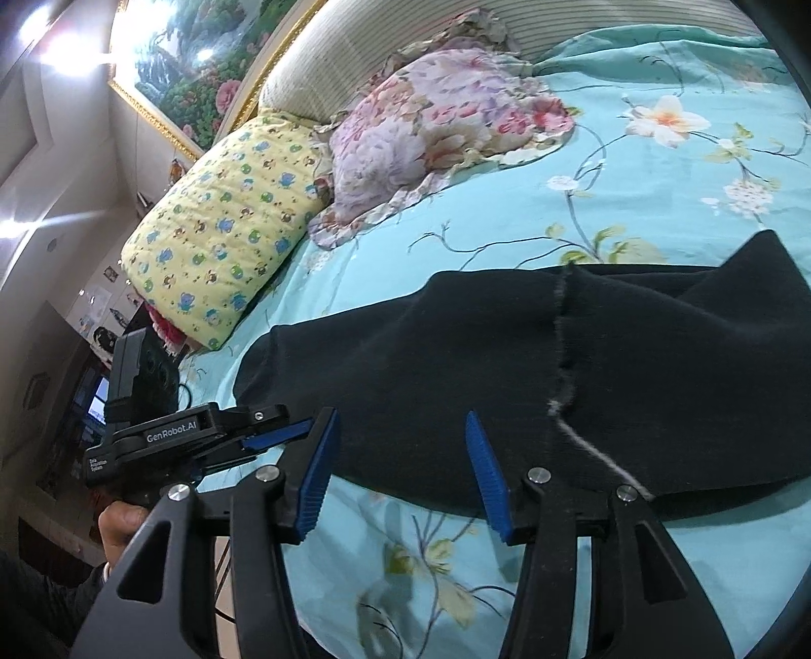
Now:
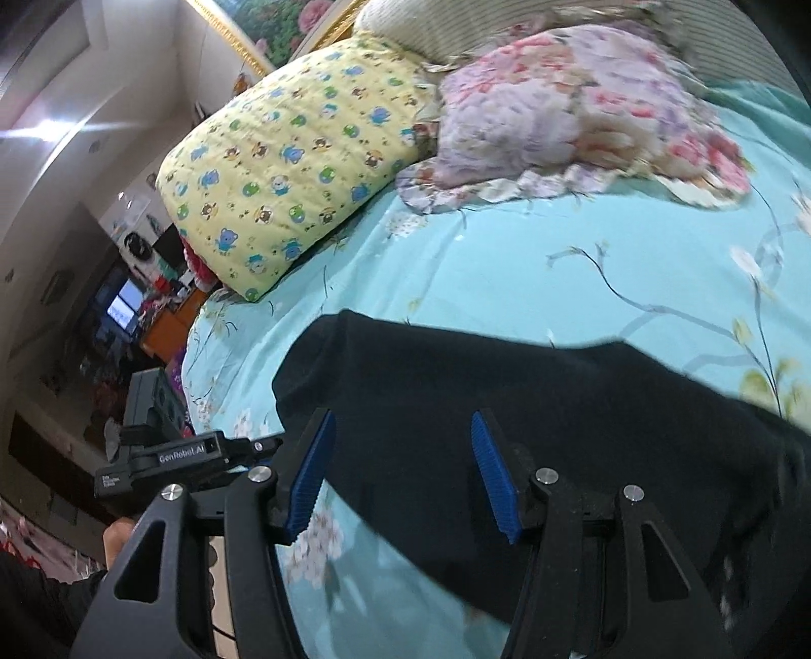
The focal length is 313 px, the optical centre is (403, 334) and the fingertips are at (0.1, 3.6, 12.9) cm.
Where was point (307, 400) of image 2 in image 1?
[257, 393]
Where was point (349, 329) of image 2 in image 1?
[279, 337]
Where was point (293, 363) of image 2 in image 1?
[245, 370]
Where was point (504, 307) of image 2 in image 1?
[380, 290]
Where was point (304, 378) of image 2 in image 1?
[253, 378]
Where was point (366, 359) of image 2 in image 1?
[291, 352]
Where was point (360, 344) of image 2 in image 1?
[286, 343]
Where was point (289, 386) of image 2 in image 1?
[244, 386]
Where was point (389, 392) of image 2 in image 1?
[307, 368]
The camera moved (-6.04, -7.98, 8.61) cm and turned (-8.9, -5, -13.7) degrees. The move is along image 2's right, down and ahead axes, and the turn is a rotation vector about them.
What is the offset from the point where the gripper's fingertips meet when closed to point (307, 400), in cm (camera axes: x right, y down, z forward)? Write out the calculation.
Same point in image 1: (257, 393)
Lens distortion: small
Without the rotation = (257, 393) rotated by (8.9, 5, 13.7) degrees = (286, 312)
Shift in y = 312 - 400 = -88 px
Pixels from centre = 312 - 334 = -22 px
Depth = (focal length * move down - pixels from centre * move ahead) / shift = (313 * (-7.98) - (-22) * 8.61) / (-88) = (-2497.74 - (-189.42)) / (-88) = -2308.32 / (-88) = 26.2 cm
Right of the camera ~ -8.4 cm
Down from the camera ~ 5.8 cm
Offset = (right, down, depth) - fingertips = (-8.4, 5.8, 26.2) - (0.1, 3.6, 12.9) = (-8.5, 2.2, 13.3) cm
Between the fingers? no
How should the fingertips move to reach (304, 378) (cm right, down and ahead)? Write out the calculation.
Same point in image 1: (253, 378)
Lens distortion: small
Without the rotation = (253, 378) rotated by (8.9, 5, 13.7) degrees = (285, 297)
Shift in y = 297 - 378 = -81 px
Pixels from centre = 297 - 334 = -37 px
Depth = (focal length * move down - pixels from centre * move ahead) / shift = (313 * (-7.98) - (-37) * 8.61) / (-81) = (-2497.74 - (-318.57)) / (-81) = -2179.17 / (-81) = 26.9 cm
Right of the camera ~ -8.9 cm
Down from the camera ~ 4.0 cm
Offset = (right, down, depth) - fingertips = (-8.9, 4.0, 26.9) - (0.1, 3.6, 12.9) = (-9.0, 0.4, 14.0) cm
Between the fingers? no
